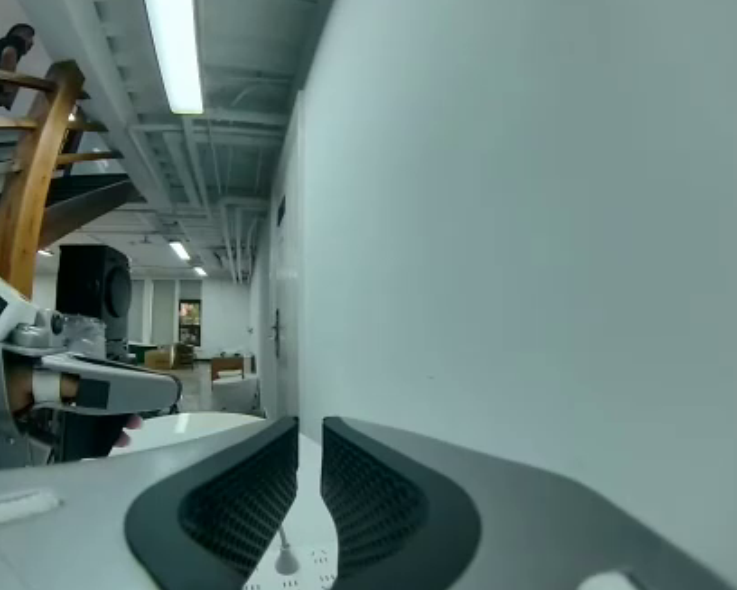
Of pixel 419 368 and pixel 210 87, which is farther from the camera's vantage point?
pixel 210 87

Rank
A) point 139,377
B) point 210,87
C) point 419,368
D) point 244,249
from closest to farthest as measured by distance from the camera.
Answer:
1. point 139,377
2. point 419,368
3. point 210,87
4. point 244,249

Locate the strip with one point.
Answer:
(289, 576)

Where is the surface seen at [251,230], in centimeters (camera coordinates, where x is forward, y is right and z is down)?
(288.8, -131.6, -75.4)

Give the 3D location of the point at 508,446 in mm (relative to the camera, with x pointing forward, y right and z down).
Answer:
(245, 141, 146)

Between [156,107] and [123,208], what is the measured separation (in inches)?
62.92

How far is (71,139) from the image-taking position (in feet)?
5.342

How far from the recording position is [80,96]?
0.741 m

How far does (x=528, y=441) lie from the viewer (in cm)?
22.7

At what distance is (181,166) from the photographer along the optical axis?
1656 millimetres

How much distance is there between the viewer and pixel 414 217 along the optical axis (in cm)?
39.4

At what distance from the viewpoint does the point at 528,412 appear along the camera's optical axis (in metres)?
0.232

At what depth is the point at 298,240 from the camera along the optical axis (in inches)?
41.77

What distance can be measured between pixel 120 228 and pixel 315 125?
346.1cm

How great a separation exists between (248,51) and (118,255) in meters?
1.967

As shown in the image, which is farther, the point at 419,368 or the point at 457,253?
the point at 419,368

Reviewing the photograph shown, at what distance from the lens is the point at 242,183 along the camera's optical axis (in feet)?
7.260

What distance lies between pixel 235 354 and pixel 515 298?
13.863ft
